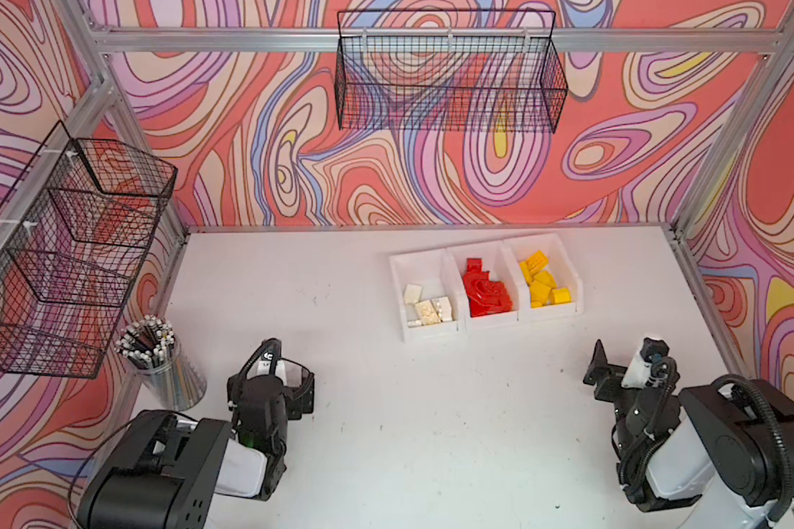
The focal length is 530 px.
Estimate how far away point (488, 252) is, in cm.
111.9
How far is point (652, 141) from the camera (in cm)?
112.6
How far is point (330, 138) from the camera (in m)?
1.115
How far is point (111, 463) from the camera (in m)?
0.482
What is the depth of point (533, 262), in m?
1.132
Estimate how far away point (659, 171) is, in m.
1.181
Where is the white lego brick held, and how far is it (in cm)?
(428, 314), 106.4 cm
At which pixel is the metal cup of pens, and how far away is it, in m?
(149, 345), 0.854 m
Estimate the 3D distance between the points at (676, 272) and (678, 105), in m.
0.364
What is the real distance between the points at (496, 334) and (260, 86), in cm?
66.9
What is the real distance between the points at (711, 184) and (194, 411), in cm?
117.8
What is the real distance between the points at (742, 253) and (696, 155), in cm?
23.9
